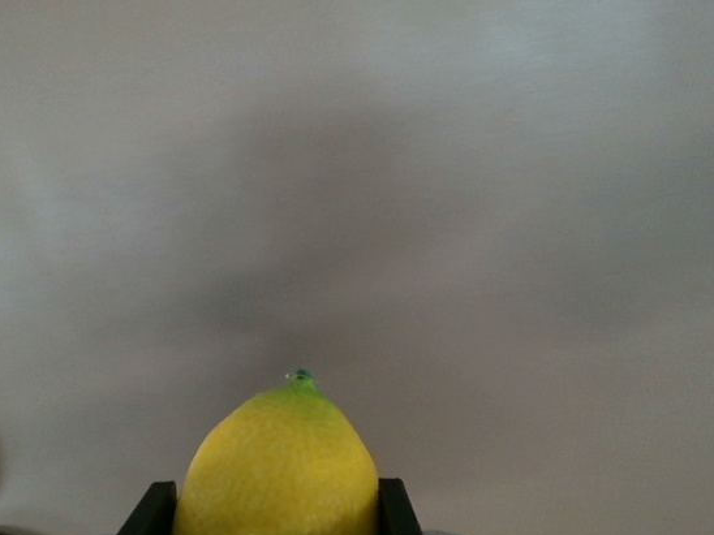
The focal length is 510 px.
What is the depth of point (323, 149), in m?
0.277
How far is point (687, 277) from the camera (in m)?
0.267
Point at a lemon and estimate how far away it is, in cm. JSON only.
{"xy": [274, 534], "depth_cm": 12.3}
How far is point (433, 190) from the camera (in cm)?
27.4
